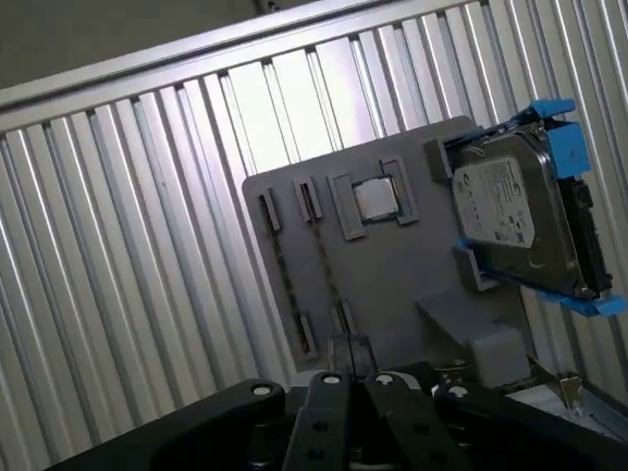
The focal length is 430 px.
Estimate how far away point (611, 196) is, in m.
0.382
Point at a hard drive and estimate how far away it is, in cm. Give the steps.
Pixel: (524, 201)
Edges: (510, 122), (541, 288)
Size in pixels = sqrt((541 - 510)^2 + (288 - 122)^2) = 169 px
Actual size: about 10.5 cm
Distance from the camera = focal length * actual size / size in pixels = 430 * 10.5 / 169 = 26.7 cm
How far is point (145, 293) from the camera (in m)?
0.376
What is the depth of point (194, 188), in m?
0.373
